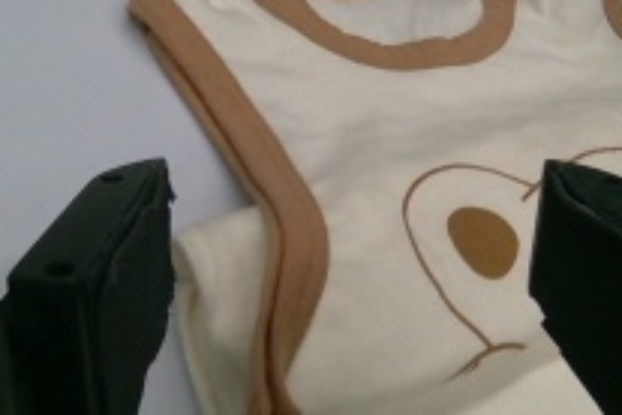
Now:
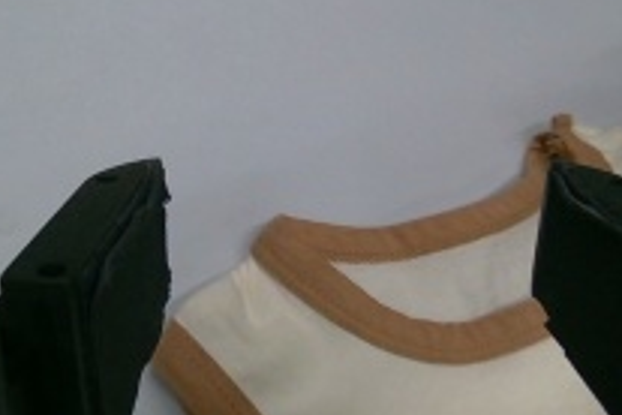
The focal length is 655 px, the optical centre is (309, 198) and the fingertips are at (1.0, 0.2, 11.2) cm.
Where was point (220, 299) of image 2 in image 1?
out of view
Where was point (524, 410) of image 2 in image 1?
[430, 103]
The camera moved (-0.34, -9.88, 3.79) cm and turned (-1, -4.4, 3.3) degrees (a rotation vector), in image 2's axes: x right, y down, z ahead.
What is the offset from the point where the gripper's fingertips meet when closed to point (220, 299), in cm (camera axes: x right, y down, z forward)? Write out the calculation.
Match in image 1: out of view, so can't triangulate
Estimated depth: about 17.9 cm
Right of the camera = (x - centre x) * depth / focal length = (220 - 309) * 17.9 / 655 = -2.4 cm
Down from the camera = (y - centre y) * depth / focal length = (299 - 198) * 17.9 / 655 = 2.8 cm
From the fingertips = (right, down, depth) - fingertips = (-2.4, 2.8, 17.9) - (1.0, 0.2, 11.2) = (-3.4, 2.6, 6.7) cm
Between the fingers? no
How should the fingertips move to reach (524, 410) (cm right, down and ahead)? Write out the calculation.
Match in image 1: (430, 103)
Lens distortion: small
Without the rotation = (430, 103) rotated by (1, 4.4, -3.3) degrees = (477, 81)
Shift in y = 81 - 410 = -329 px
Pixels from centre = 81 - 198 = -117 px
Depth = (focal length * move down - pixels from centre * move ahead) / shift = (655 * (-9.88) - (-117) * 3.79) / (-329) = (-6471.4 - (-443.43)) / (-329) = -6027.97 / (-329) = 18.3 cm
Right of the camera = (x - centre x) * depth / focal length = (524 - 309) * 18.3 / 655 = 6.0 cm
Down from the camera = (y - centre y) * depth / focal length = (410 - 198) * 18.3 / 655 = 5.9 cm
From the fingertips = (right, down, depth) - fingertips = (6.0, 5.9, 18.3) - (1.0, 0.2, 11.2) = (5.0, 5.7, 7.1) cm
Between the fingers? no
